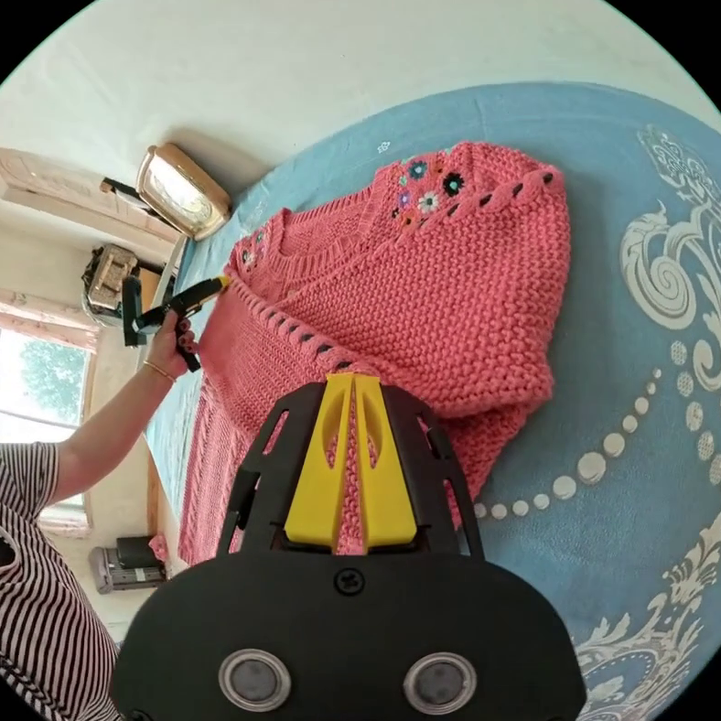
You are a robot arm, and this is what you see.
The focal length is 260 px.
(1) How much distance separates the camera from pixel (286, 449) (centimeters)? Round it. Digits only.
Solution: 8
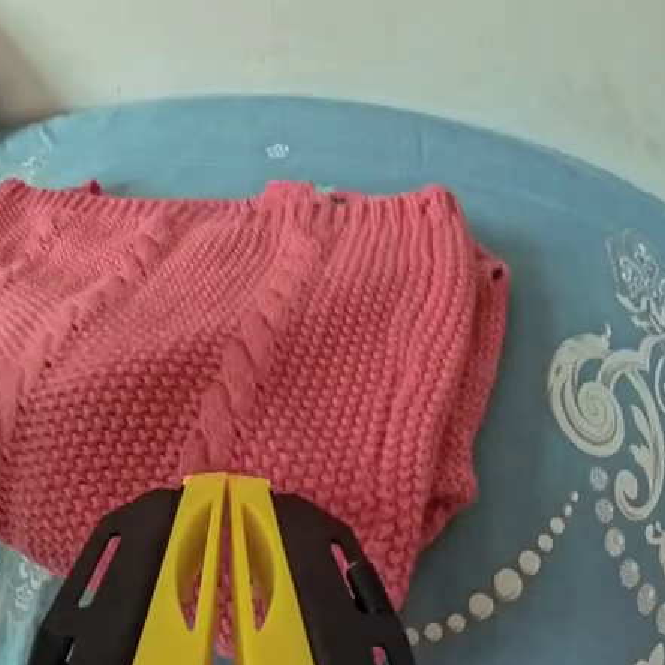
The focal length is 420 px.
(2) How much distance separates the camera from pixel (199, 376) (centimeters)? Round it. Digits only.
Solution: 24
